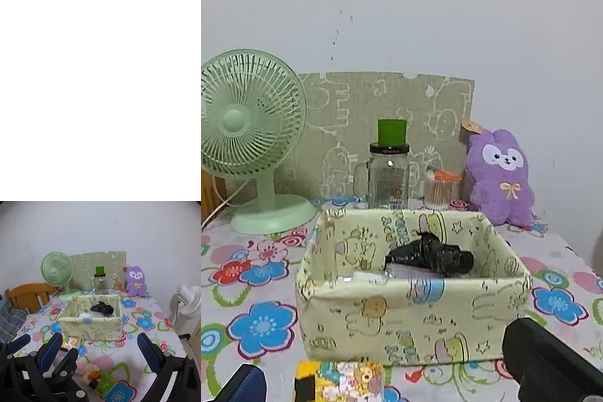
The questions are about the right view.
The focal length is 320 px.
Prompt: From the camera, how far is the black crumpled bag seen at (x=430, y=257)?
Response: 13.5 inches

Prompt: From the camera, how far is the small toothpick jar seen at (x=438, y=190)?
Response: 25.6 inches

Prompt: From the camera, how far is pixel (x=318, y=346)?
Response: 9.6 inches

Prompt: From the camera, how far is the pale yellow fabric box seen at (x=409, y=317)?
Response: 9.5 inches

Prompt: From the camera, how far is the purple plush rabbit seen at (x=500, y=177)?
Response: 23.9 inches

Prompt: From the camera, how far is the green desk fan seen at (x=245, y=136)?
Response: 17.2 inches

